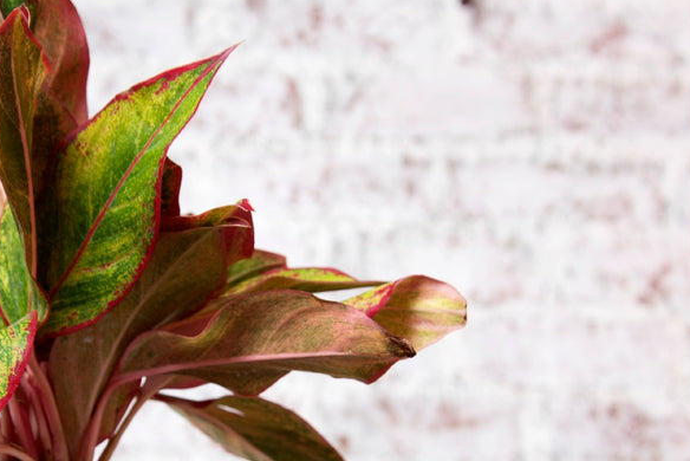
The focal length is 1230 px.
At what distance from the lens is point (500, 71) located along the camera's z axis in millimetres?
1222

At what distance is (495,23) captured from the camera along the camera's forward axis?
123cm

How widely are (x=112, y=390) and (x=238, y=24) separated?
68 cm

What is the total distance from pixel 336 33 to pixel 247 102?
11 centimetres

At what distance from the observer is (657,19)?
1242mm

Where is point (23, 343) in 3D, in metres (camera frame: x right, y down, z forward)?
(-0.12, 0.04, 0.45)

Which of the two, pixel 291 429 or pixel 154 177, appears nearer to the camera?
pixel 154 177

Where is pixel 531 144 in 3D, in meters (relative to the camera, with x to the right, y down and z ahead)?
(0.18, -0.08, 1.22)

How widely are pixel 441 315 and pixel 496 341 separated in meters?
0.61

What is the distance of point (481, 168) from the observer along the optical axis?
3.96ft

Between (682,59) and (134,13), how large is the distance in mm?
533

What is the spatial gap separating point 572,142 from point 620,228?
3.8 inches

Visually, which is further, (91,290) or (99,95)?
(99,95)

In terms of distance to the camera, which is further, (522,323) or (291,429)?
(522,323)

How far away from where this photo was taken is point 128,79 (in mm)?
1179

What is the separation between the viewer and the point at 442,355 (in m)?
1.17

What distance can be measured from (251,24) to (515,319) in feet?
1.25

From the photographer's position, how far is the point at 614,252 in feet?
3.97

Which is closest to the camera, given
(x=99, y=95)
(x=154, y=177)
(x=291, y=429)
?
(x=154, y=177)

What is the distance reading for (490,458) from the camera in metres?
1.17

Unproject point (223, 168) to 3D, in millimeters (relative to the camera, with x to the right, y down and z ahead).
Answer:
(-117, -59, 1184)

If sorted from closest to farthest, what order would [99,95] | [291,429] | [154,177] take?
[154,177] < [291,429] < [99,95]

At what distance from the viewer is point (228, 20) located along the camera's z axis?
1.20 meters
